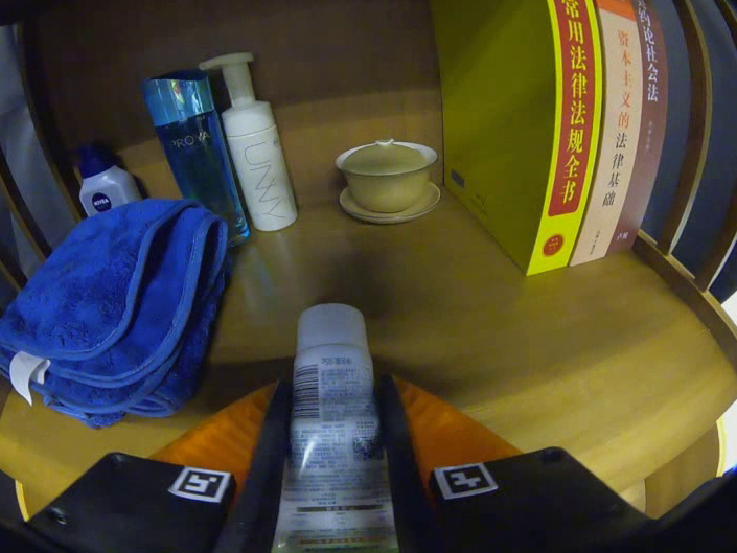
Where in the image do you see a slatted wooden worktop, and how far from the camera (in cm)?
[496, 322], 20.2 cm

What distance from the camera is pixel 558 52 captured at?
11.8cm

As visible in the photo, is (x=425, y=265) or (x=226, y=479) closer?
(x=226, y=479)

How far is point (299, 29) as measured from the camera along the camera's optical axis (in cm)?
21.6

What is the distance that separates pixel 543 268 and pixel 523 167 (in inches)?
3.34

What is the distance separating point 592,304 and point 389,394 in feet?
0.540

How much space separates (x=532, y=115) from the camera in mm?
165

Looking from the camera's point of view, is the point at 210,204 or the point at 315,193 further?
the point at 315,193

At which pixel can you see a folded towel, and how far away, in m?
[119, 310], 0.151 m

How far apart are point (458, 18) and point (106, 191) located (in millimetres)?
364

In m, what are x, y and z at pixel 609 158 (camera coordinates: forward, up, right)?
(0.166, 0.082, 0.158)

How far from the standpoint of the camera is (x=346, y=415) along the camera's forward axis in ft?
0.396

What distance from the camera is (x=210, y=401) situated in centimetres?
17.1

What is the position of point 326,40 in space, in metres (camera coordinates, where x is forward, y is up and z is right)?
(0.228, 0.235, -0.031)

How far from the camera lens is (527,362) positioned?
0.176m

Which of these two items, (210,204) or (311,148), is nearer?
(210,204)

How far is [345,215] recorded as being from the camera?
318 millimetres

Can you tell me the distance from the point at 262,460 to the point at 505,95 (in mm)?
252

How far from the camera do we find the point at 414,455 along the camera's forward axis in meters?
0.085

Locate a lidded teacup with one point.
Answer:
(387, 175)
